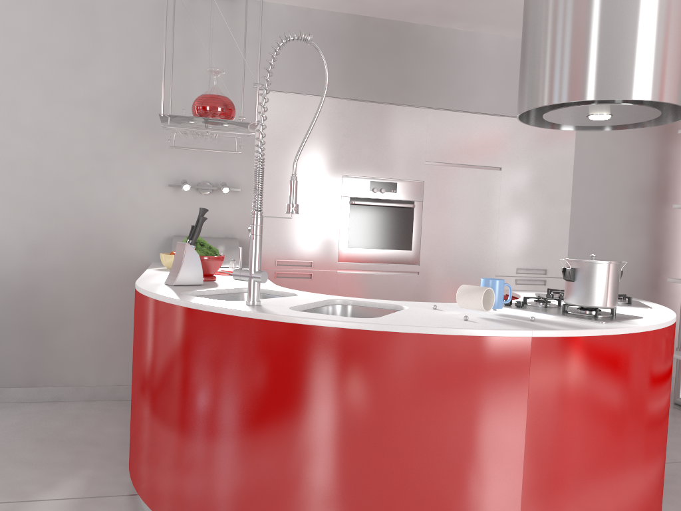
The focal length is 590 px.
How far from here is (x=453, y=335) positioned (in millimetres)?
1688

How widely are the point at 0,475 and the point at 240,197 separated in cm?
203

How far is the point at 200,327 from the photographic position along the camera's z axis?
76.0 inches

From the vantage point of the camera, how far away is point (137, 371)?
90.7 inches

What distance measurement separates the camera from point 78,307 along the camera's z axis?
3.65 m

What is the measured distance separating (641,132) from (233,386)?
407 cm

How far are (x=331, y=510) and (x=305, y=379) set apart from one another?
1.28 ft

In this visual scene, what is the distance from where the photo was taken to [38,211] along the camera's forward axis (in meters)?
3.57

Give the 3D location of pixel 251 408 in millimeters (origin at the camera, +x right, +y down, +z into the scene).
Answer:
(-276, 473, 1820)

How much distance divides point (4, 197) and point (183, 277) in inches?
70.4

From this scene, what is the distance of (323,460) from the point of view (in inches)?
68.6

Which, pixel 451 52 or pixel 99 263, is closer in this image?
pixel 99 263

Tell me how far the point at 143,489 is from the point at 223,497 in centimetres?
49

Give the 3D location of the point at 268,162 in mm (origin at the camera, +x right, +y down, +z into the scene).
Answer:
(-476, -617, 3894)

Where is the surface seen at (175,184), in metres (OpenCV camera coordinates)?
(-1.05, -0.45, 3.76)

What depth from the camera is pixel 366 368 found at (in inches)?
67.2

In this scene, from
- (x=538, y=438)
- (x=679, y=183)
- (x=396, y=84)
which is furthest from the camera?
(x=679, y=183)

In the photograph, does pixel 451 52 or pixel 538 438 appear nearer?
pixel 538 438

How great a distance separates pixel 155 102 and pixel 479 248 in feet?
7.98

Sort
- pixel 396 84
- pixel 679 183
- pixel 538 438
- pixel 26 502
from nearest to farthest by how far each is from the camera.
pixel 538 438 < pixel 26 502 < pixel 396 84 < pixel 679 183

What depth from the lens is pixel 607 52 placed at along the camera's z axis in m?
2.08

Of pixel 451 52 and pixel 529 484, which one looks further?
pixel 451 52

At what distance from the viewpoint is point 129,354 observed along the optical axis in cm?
375
